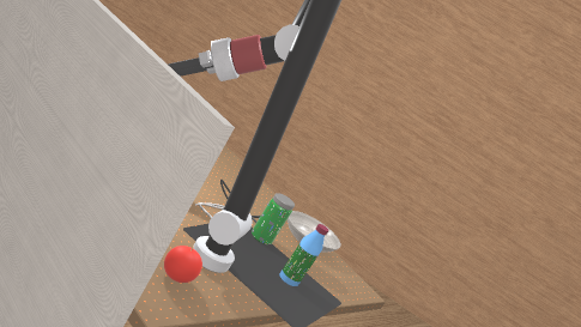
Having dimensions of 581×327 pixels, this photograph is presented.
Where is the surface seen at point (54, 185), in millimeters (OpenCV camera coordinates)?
(-425, 40, 990)

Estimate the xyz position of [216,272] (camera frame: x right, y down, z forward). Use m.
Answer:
(-0.163, 0.240, 1.197)

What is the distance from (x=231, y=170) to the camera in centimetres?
184.0

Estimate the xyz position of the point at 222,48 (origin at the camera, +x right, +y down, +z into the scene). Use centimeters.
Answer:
(-13.9, -23.1, 114.4)

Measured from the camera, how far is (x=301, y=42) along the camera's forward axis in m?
1.085

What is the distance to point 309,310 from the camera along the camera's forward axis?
1.272 meters

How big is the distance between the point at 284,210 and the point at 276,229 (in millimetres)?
59

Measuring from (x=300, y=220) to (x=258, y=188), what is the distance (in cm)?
55.5

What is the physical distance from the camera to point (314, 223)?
1.719m

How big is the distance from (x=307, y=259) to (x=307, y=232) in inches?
15.01

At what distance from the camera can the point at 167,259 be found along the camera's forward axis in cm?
106.4

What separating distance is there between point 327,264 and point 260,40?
0.706 m

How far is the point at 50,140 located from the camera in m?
1.017

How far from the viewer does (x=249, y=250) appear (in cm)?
138.1

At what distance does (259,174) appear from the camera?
3.773ft

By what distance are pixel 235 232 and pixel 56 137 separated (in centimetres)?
39.5

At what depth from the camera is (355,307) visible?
56.76 inches
